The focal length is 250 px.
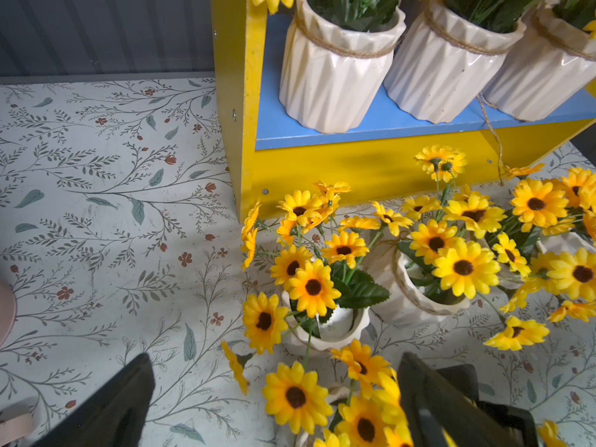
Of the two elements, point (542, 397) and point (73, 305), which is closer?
point (73, 305)

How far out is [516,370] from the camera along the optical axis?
0.334 metres

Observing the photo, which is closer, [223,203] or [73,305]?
[73,305]

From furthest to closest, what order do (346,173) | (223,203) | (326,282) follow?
1. (346,173)
2. (223,203)
3. (326,282)

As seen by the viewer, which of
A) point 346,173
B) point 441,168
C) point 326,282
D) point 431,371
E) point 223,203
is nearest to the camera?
point 431,371

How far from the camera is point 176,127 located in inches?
14.95

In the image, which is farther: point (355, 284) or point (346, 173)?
point (346, 173)

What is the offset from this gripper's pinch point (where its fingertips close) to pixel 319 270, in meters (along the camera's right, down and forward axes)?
(0.024, -0.018, 0.091)

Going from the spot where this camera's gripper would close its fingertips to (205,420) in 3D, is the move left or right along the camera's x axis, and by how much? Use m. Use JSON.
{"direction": "left", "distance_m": 0.080}

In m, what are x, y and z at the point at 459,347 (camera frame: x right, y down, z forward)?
(0.197, 0.144, 0.331)

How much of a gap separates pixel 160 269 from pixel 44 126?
27.8cm

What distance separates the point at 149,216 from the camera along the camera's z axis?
1.007 ft

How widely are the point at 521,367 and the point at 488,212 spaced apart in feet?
0.827

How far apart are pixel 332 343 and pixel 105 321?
233 millimetres

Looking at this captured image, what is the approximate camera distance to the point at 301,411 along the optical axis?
0.140 metres

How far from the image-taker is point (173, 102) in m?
0.401

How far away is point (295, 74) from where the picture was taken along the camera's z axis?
0.205 metres

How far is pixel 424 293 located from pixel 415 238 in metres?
0.088

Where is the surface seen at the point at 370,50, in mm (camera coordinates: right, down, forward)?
(50, -114, 182)

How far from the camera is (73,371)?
0.730 ft

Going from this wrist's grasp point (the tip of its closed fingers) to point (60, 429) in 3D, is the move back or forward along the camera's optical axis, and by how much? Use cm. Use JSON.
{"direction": "back", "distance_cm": 3.8}

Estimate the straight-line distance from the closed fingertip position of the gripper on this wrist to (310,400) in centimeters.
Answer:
6.3

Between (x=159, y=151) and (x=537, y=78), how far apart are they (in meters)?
0.462

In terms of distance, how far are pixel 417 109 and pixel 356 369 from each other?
24.0 centimetres

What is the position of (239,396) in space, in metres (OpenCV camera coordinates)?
(-0.060, 0.164, 0.248)

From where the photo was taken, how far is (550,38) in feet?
0.896

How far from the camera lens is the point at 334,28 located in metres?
0.172
